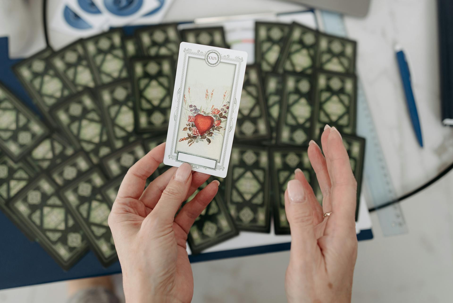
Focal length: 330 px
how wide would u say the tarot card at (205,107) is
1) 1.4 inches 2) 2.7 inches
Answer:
2
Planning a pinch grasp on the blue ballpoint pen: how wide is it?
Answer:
0.4 inches
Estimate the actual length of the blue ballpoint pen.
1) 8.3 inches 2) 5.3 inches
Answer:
2
